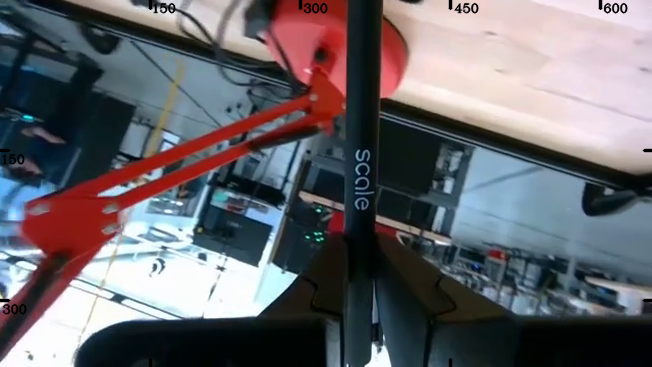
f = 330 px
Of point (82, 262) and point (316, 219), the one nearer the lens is point (82, 262).
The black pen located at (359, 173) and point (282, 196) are 299 cm apart.
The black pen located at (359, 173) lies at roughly 9 cm from the camera.
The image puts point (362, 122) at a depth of 9 cm.
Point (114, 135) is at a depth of 483 cm.
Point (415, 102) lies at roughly 42 cm from the camera.
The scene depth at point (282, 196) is 305 cm.
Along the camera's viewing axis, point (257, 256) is 300 cm out.
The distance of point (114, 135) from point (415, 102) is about 553 cm.
